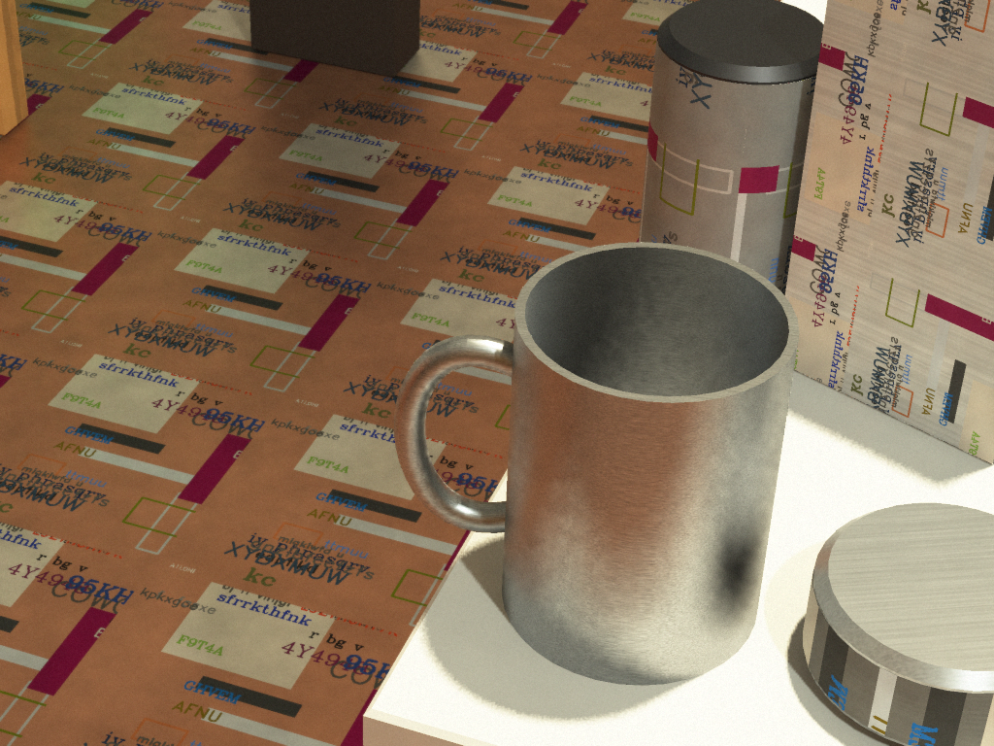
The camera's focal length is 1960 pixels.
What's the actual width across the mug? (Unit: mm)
119 millimeters

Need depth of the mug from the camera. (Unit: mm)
565 millimeters

